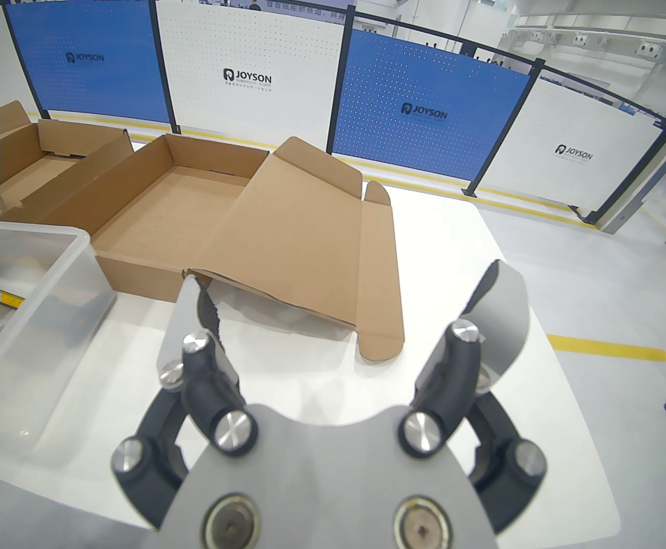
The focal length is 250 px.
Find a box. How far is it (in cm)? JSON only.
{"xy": [294, 235], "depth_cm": 35.8}
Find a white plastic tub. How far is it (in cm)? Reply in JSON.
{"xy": [68, 308], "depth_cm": 21.8}
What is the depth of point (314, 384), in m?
0.268
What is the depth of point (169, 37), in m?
1.786
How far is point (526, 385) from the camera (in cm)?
30.3
